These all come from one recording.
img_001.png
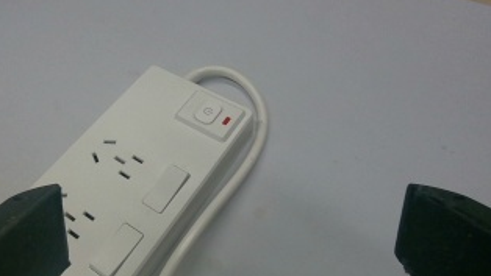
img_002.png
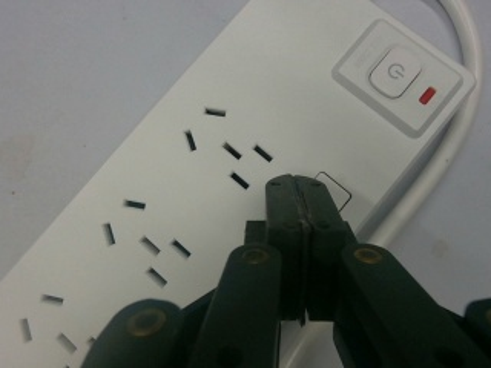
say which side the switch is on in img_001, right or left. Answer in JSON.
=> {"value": "left"}
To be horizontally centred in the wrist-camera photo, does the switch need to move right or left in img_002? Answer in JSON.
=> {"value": "left"}
